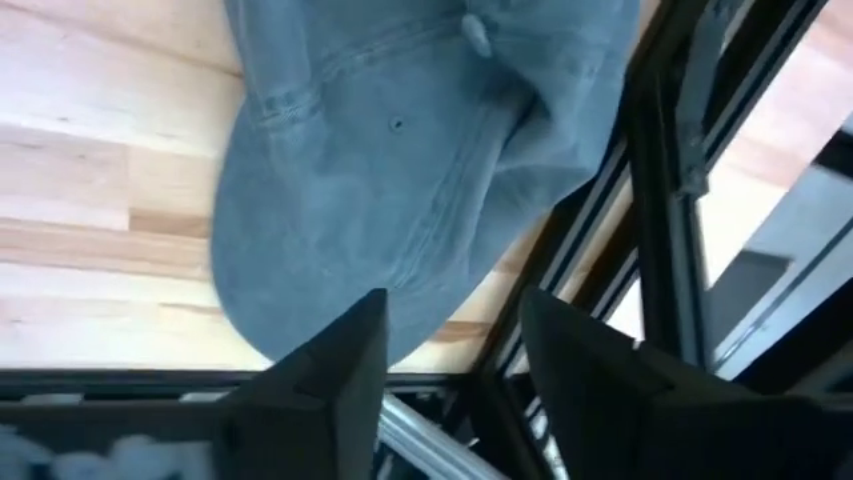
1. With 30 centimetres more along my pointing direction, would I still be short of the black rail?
Nope
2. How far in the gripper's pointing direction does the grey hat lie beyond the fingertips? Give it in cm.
9.3 centimetres along the approach axis.
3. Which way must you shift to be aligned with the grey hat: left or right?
I'm going with left.
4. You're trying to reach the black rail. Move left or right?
The black rail? right.
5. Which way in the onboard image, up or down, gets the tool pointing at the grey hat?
In the picture, up.
